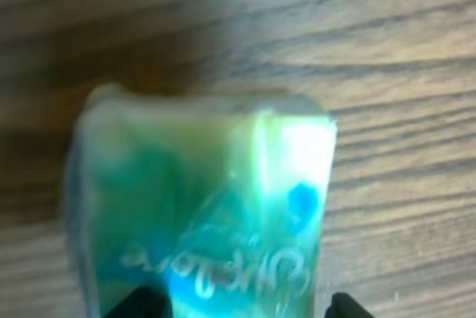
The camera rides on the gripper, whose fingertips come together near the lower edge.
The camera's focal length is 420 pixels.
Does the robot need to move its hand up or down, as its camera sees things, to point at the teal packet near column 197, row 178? Up
